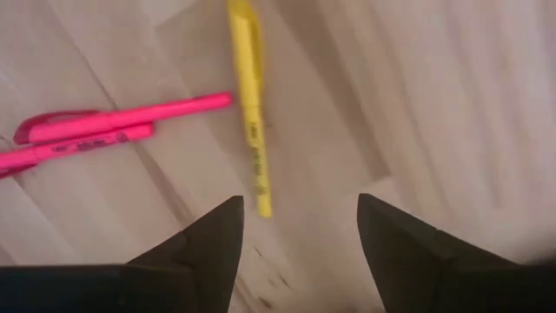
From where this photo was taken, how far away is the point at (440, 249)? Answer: 64 mm
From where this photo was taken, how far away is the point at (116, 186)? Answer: 193 mm
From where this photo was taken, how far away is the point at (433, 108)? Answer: 178 mm
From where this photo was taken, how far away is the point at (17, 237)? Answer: 204 mm
